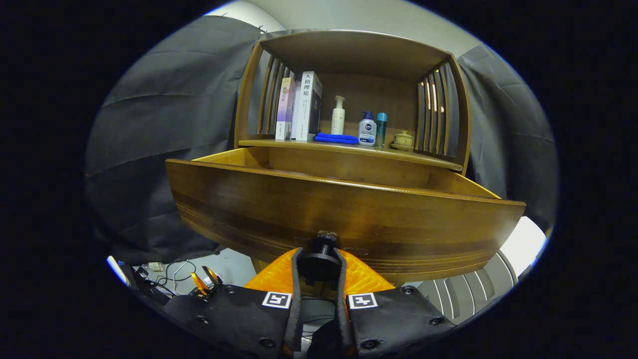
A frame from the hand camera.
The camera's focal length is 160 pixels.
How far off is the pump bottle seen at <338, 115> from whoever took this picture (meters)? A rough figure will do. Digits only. 0.52
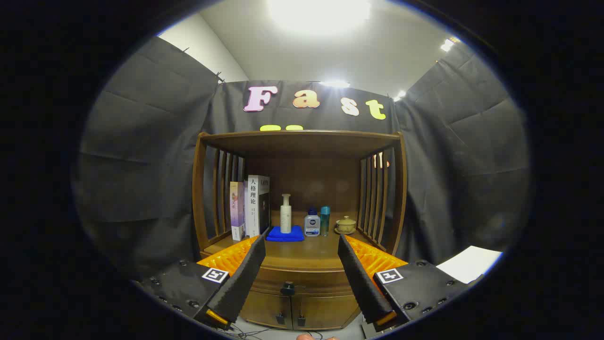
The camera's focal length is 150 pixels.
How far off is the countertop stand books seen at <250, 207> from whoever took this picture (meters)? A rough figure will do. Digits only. 0.48
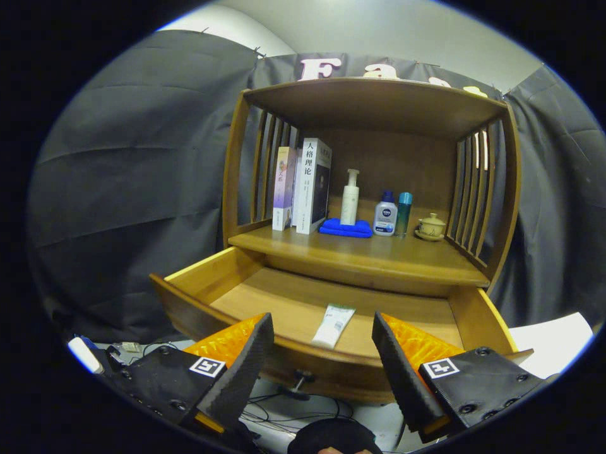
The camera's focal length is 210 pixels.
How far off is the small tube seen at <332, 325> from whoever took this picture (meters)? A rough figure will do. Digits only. 0.31
